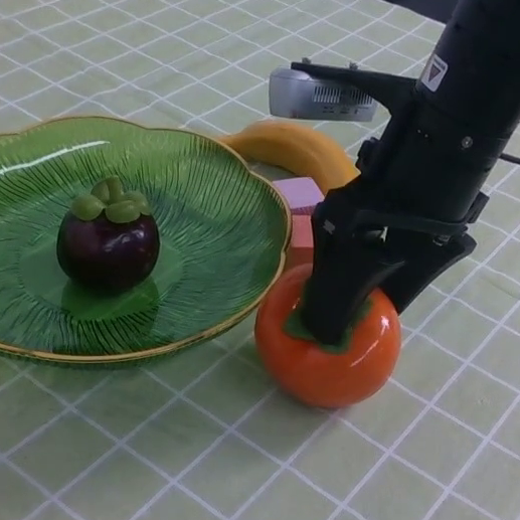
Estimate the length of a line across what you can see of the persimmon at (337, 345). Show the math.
Physical size ~ 8.2 cm
Edges: (257, 315), (394, 366)
Size in the image = sqrt((394 - 257)**2 + (366 - 315)**2) = 146 px
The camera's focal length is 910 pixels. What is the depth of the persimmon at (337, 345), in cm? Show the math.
Distance = focal length * physical size / size in the image = 910 * 8.2 / 146 = 51.1 cm
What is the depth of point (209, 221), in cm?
61.8
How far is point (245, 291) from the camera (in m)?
0.558
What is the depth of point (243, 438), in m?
0.499
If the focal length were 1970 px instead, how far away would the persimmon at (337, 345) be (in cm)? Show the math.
Distance = focal length * physical size / size in the image = 1970 * 8.2 / 146 = 110.6 cm
